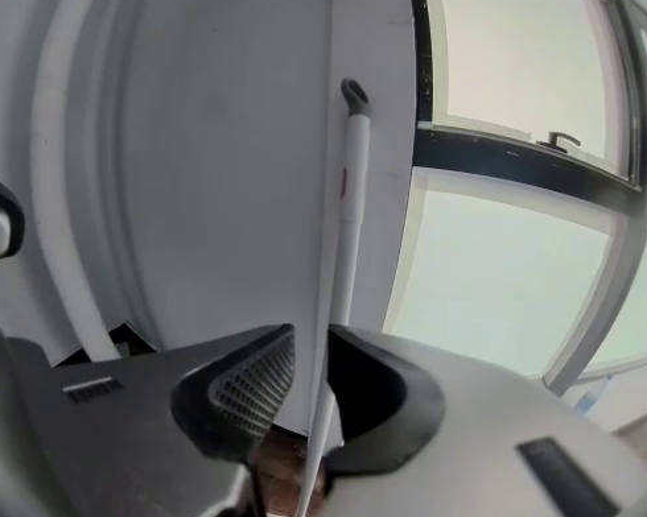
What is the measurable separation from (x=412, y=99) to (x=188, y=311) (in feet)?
1.989

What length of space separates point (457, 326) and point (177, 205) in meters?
0.863

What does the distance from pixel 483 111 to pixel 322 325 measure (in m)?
0.648

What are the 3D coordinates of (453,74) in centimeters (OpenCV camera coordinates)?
(35.7, -47.2, 34.3)

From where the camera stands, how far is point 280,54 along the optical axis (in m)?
0.174

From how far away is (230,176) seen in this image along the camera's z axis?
0.865ft

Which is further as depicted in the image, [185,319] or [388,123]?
[185,319]

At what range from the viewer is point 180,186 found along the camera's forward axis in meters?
0.304

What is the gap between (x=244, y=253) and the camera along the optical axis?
1.016 ft

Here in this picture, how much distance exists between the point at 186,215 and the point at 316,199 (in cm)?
26.4

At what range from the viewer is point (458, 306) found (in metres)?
0.582

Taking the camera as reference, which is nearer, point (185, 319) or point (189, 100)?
point (189, 100)

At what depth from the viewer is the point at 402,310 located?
2.126 ft

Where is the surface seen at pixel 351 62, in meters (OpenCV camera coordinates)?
(0.033, -0.207, 0.152)

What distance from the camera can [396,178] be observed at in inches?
7.53

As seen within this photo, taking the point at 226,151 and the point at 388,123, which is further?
the point at 226,151

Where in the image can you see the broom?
[346,202]

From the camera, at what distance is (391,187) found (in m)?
0.197
